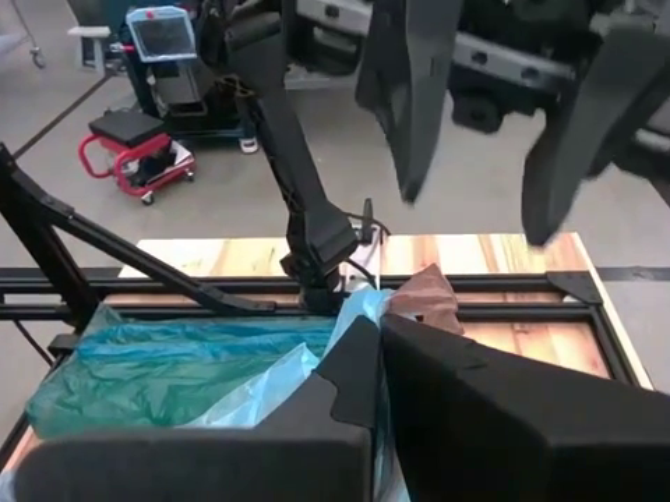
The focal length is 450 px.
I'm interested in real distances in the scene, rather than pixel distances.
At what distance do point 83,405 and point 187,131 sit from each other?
7.394ft

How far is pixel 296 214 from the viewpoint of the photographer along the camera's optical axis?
550 millimetres

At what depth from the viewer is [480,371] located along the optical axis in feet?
0.23

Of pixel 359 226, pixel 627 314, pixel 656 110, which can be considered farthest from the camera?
pixel 627 314

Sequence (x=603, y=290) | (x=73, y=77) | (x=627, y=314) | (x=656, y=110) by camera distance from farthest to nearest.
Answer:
1. (x=73, y=77)
2. (x=627, y=314)
3. (x=603, y=290)
4. (x=656, y=110)

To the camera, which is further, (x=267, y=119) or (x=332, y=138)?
(x=332, y=138)

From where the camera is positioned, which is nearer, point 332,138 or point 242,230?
point 242,230

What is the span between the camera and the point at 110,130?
2.20 meters

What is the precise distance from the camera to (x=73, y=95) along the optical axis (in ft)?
11.08

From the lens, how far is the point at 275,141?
0.49 m

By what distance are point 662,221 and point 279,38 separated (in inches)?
78.00

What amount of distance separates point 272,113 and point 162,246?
430 mm

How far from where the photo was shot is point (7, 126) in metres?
3.06

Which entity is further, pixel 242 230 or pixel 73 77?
pixel 73 77

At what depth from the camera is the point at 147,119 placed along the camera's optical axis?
224.5 centimetres

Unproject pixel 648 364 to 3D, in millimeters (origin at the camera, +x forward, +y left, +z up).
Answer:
(1389, -967, -351)

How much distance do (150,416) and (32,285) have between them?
37.6cm

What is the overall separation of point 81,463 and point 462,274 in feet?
2.25

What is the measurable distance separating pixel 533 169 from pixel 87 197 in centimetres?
258.0

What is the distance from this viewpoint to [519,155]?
2278 mm

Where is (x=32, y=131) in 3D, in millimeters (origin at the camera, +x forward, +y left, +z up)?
(2973, 2018, 796)

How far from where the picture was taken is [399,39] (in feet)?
0.55

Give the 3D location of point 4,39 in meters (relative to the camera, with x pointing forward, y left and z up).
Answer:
(3.745, 2.779, 1.779)
